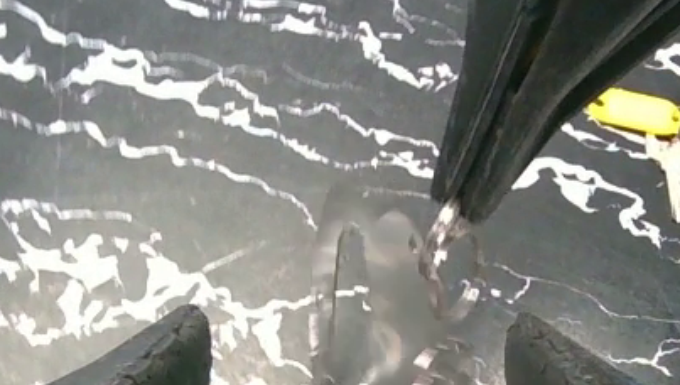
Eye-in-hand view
**Question:** How far from the camera would you say the spot at pixel (x=650, y=360) is? (in mm) Answer in a sentence.
**Answer:** Its depth is about 309 mm.

**Question:** Between the spot at pixel (x=176, y=58) and the spot at pixel (x=642, y=338), which is at greater depth? Answer in a sentence.
**Answer:** The spot at pixel (x=176, y=58) lies farther out.

**Question:** If you measured straight from the spot at pixel (x=176, y=58) to the spot at pixel (x=17, y=144) with a ruler, what would you get? (in mm) Tell me briefly.
**Answer:** Straight line: 86 mm.

**Question:** how far away is the spot at pixel (x=17, y=144) from the camera in this shot
(in mm) Tell me briefly.
**Answer:** About 342 mm from the camera.

**Question:** How long would a straight line from the spot at pixel (x=193, y=149) to the spot at pixel (x=650, y=360) be? (in mm) Tell me briefly.
**Answer:** Around 227 mm, point to point.

**Question:** 140 mm: is the spot at pixel (x=32, y=196) farther than that from the camera? (yes/no)
**Answer:** yes

**Question:** Need depth of the spot at pixel (x=547, y=309) from the camera. (in mm) Tell me briefly.
**Answer:** 318 mm, roughly.

